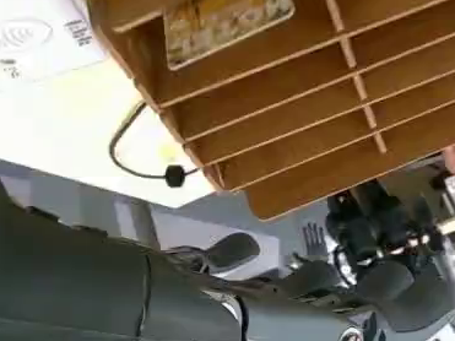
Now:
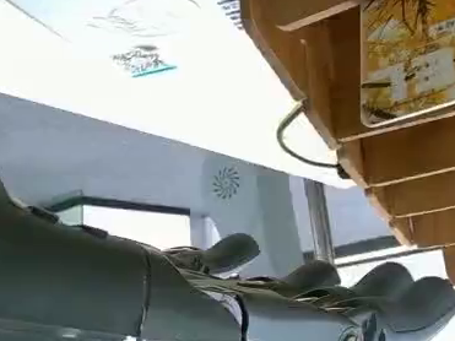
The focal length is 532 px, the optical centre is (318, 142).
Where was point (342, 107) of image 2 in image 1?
[159, 83]
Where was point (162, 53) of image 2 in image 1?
[19, 67]
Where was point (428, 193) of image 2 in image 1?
[226, 144]
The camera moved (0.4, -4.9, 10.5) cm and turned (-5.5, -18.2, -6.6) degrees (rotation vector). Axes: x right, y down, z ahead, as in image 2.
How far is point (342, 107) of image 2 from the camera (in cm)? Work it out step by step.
Match in image 1: (159, 83)
Lens distortion: small
Without the rotation = (159, 83) rotated by (5.5, 18.2, 6.6) degrees = (342, 26)
Disparity in y = 26 - 107 = -81 px
Pixels from centre = 26 - 142 = -116 px
Depth = (focal length · move down - pixels from centre · move ahead) / disparity = (532 · (-4.9) - (-116) · 10.5) / (-81) = (-2606.8 - (-1218)) / (-81) = -1388.8 / (-81) = 17.1 cm
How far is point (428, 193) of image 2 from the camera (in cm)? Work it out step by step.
Match in image 1: (226, 144)
Lens distortion: small
Without the rotation = (226, 144) rotated by (5.5, 18.2, 6.6) degrees = (400, 92)
Disparity in y = 92 - 193 = -101 px
Pixels from centre = 92 - 142 = -50 px
Depth = (focal length · move down - pixels from centre · move ahead) / disparity = (532 · (-4.9) - (-50) · 10.5) / (-101) = (-2606.8 - (-525)) / (-101) = -2081.8 / (-101) = 20.6 cm
